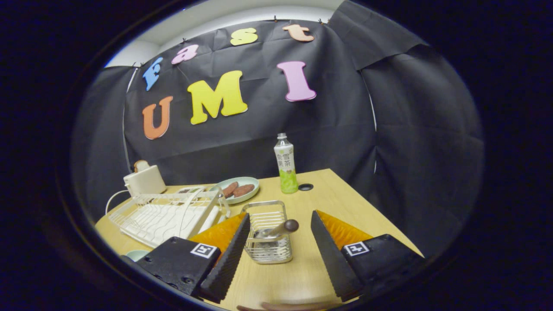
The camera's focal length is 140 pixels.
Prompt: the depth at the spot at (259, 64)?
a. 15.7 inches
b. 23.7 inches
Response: b

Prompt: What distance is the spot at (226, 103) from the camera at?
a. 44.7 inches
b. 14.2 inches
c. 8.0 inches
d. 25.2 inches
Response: d

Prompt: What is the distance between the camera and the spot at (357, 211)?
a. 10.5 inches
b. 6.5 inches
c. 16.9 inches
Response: a

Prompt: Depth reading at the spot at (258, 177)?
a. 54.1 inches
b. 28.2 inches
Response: b

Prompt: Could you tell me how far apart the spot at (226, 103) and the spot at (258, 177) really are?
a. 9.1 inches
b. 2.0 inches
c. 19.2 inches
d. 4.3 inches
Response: c

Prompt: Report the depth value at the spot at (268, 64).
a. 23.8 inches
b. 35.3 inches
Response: a

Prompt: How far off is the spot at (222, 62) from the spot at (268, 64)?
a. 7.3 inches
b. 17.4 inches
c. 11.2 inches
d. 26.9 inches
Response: c

